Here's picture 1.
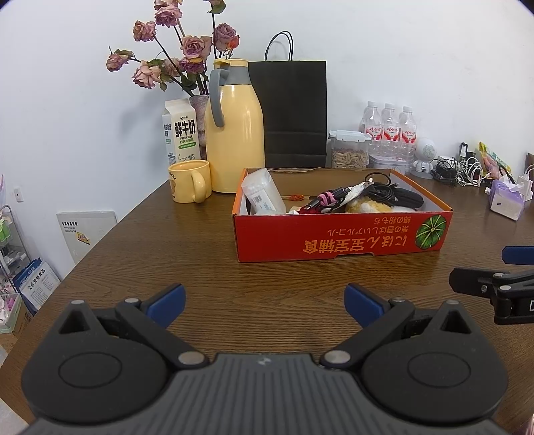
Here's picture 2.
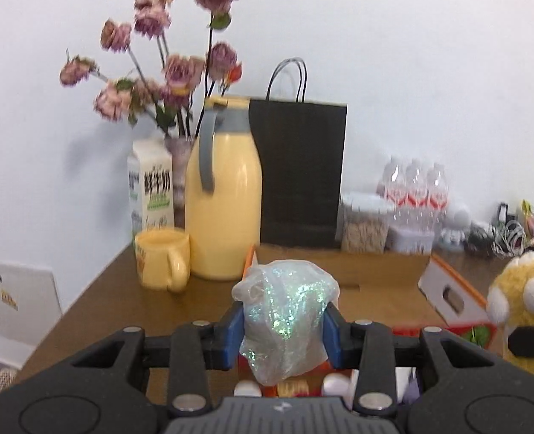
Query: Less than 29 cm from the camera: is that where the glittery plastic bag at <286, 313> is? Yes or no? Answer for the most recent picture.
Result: yes
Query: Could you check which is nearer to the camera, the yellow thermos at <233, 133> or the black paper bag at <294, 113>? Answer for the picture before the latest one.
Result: The yellow thermos, I think.
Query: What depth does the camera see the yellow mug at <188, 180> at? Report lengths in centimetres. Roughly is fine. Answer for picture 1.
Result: Around 51 cm.
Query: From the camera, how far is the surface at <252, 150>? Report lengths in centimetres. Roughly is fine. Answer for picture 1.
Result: 55 cm from the camera.
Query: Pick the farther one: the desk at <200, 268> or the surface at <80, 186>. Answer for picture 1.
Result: The surface at <80, 186>, it's more distant.
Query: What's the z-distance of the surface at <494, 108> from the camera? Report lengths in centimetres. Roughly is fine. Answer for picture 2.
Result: Estimated at 72 cm.
